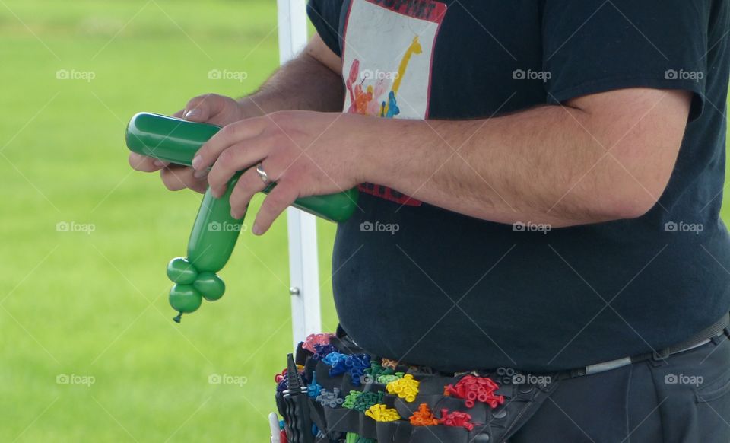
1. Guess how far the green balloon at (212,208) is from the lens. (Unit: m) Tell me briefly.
1.37 m or so.
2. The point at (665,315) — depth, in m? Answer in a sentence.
That's 1.38 m.
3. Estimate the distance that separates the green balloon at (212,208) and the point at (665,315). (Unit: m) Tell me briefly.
Approximately 0.43 m.
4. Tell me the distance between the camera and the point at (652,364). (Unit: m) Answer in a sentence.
It's about 1.38 m away.
